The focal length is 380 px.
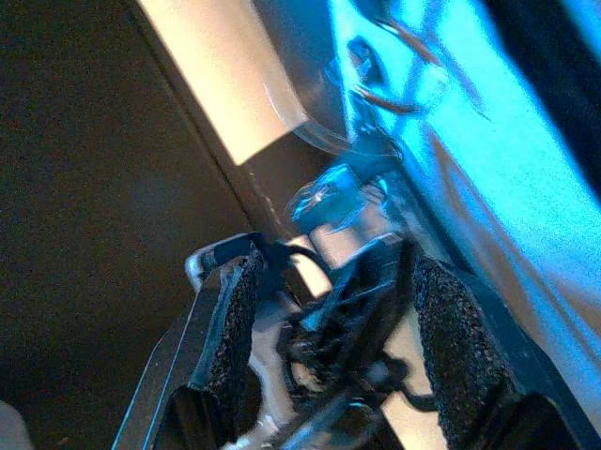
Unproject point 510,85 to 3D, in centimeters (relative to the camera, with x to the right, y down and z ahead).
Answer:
(4.3, -2.7, 7.7)

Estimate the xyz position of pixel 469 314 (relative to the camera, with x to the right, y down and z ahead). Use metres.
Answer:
(0.035, 0.020, 0.079)

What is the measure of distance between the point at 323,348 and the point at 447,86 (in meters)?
0.098

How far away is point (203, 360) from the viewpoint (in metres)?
0.071

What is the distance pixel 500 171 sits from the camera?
0.095 metres

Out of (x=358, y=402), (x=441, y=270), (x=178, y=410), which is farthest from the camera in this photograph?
(x=358, y=402)

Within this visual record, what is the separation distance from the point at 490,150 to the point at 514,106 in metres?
0.016

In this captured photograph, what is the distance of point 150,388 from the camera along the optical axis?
6.8 cm

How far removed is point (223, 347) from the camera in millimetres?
75

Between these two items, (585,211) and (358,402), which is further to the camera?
(358,402)

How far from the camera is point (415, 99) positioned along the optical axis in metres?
0.117

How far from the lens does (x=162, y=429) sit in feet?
0.203

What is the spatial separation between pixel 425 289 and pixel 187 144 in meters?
0.808

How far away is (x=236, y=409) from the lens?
0.269 ft

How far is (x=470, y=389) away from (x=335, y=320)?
2.51 inches

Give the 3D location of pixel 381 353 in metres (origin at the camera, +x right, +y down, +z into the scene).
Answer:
(0.029, 0.048, 0.134)

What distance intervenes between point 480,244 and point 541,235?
27mm

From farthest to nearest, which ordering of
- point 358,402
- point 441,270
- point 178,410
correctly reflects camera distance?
point 358,402, point 441,270, point 178,410

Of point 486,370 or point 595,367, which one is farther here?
point 595,367

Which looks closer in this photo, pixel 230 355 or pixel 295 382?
pixel 230 355

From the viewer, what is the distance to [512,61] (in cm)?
7.5

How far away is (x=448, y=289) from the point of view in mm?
89
